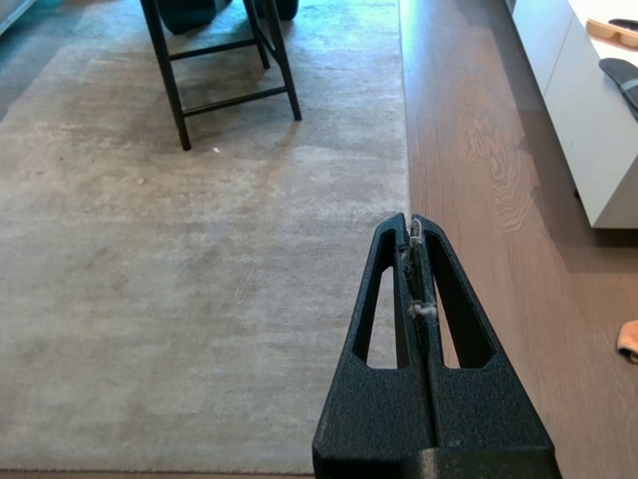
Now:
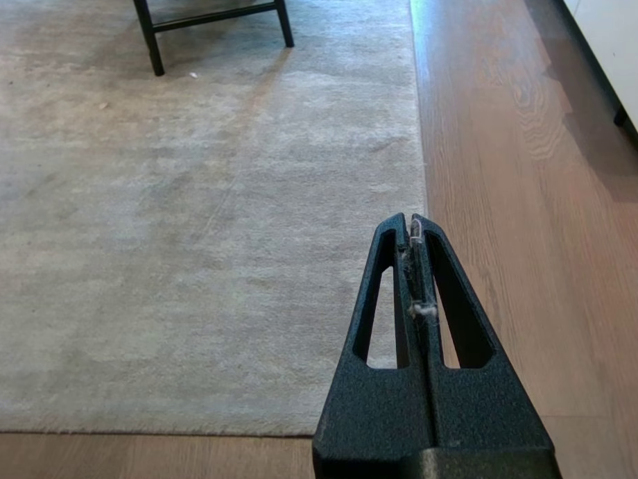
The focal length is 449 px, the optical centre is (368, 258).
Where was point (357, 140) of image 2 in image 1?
[356, 215]
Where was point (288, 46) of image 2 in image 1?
[297, 119]
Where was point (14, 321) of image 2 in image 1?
[88, 380]
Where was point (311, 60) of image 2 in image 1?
[316, 134]
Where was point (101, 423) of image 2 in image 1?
[162, 464]
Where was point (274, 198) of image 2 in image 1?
[288, 270]
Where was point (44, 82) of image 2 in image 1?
[88, 157]
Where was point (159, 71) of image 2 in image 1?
[187, 146]
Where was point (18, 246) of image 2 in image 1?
[83, 314]
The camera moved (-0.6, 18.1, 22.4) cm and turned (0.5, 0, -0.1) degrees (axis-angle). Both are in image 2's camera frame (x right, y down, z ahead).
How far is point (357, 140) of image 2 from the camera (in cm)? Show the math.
Same point in image 1: (356, 215)
Lens distortion: small
Without the rotation = (356, 215) rotated by (-0.5, 0, 0.1) degrees = (356, 219)
Disparity in y = 219 − 140 = 79 px
Pixels from centre = 219 − 258 = -39 px
Depth = (focal length × move down − pixels from centre × move ahead) / disparity = (449 × 18.1 − (-39) × 22.4) / 79 = (8126.9 − (-873.6)) / 79 = 9000.5 / 79 = 113.9 cm
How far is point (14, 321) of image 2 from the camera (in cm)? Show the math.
Same point in image 1: (88, 380)
Lens distortion: small
Without the rotation = (88, 380) rotated by (-0.5, 0, 0.1) degrees = (87, 384)
Disparity in x = 87 − 14 = 73 px
Pixels from centre = 87 − 368 = -281 px
Depth = (focal length × move right − pixels from centre × move ahead) / disparity = (449 × (-0.6) − (-281) × 22.4) / 73 = (-269.4 − (-6294.4)) / 73 = 6025 / 73 = 82.5 cm
